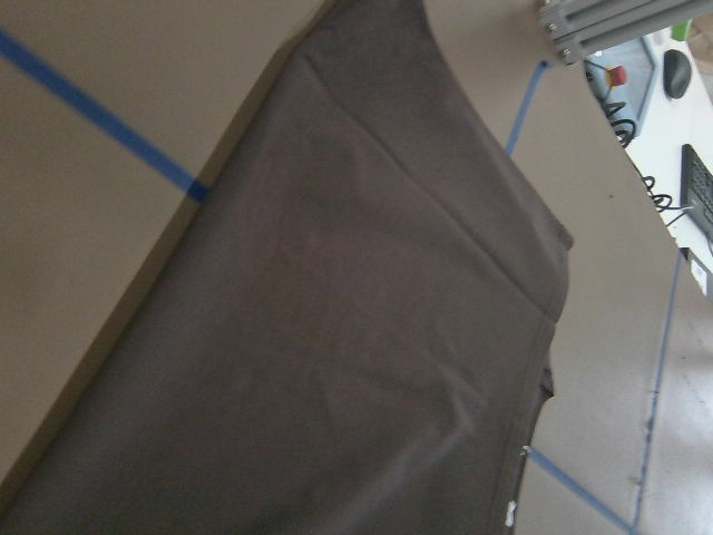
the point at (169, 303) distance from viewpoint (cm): 25
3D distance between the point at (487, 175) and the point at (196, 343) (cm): 29
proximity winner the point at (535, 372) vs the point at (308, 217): point at (308, 217)
